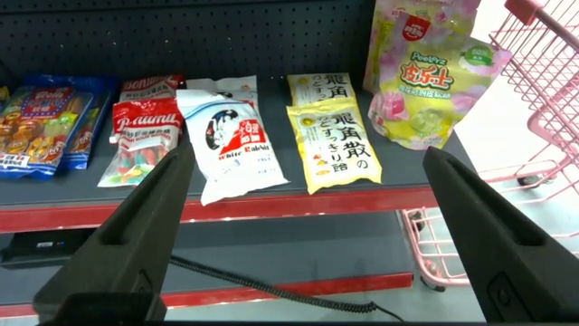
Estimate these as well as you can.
<question>Which is farther out, pixel 542,285 or pixel 428,63?
1) pixel 542,285
2) pixel 428,63</question>
<answer>2)</answer>
<question>Determine the distance from pixel 378,275 to pixel 276,100.
1) 24.5 cm
2) 49.4 cm</question>
<answer>2)</answer>
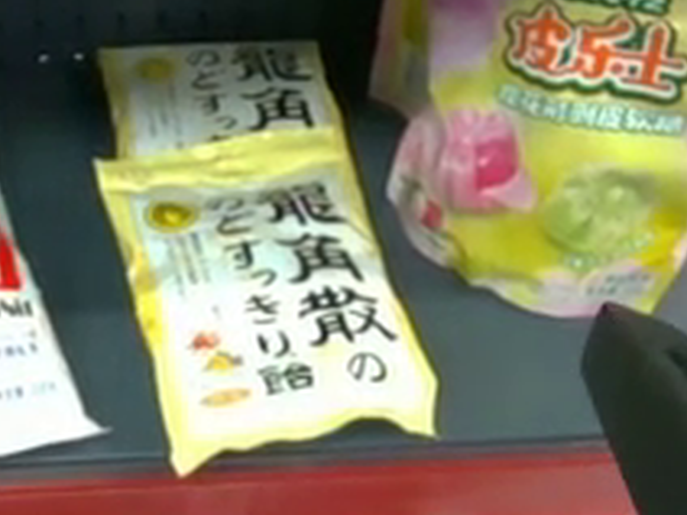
<question>Which is farther out, pixel 332,238 or pixel 358,4?
1) pixel 358,4
2) pixel 332,238</question>
<answer>1)</answer>
<question>Determine the distance from pixel 332,238 to pixel 234,270.
1) 10.1 cm
2) 18.8 cm
3) 5.4 cm</question>
<answer>3)</answer>
